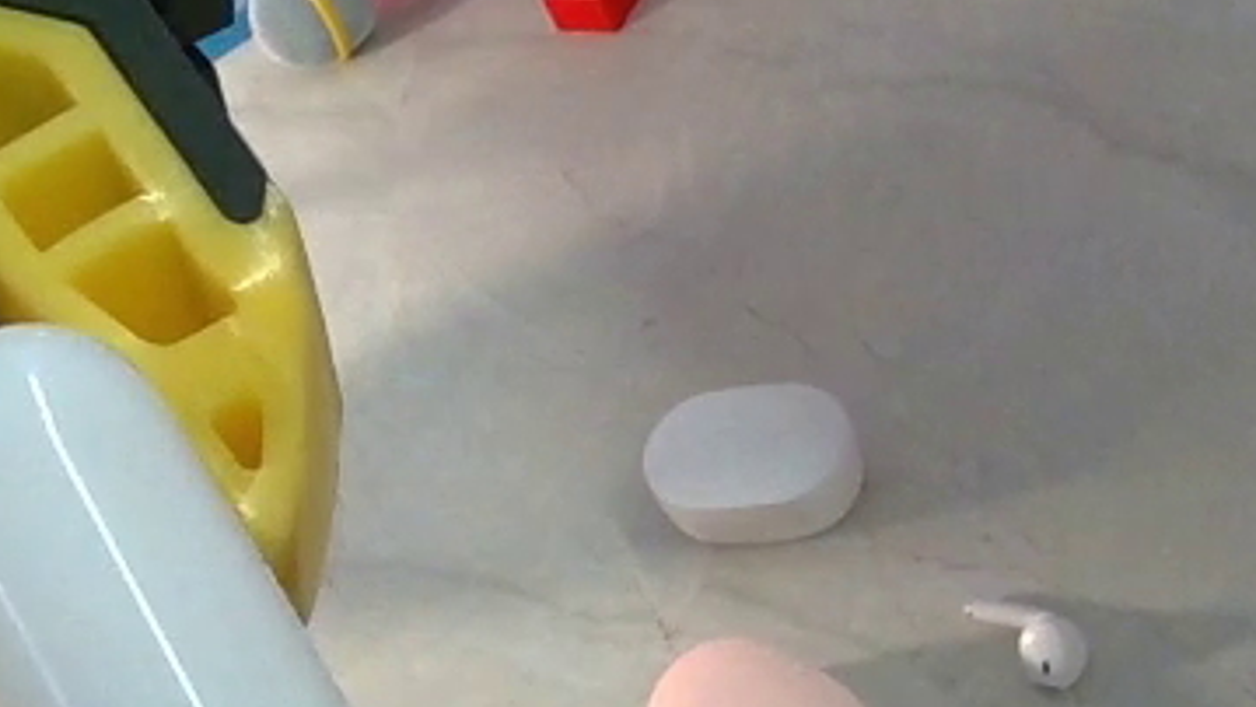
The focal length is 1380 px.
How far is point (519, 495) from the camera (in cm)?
42.5
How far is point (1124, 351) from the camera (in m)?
0.381
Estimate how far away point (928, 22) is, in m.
0.504
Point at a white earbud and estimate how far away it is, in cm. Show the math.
Pixel: (1054, 649)
Edge pixels: (1005, 604), (1075, 678)
Size in the image = sqrt((1075 - 1005)^2 + (678 - 604)^2) = 102 px
True size ≈ 2.4 cm
Distance from the camera = focal length * true size / size in the image = 1380 * 2.4 / 102 = 32.5 cm
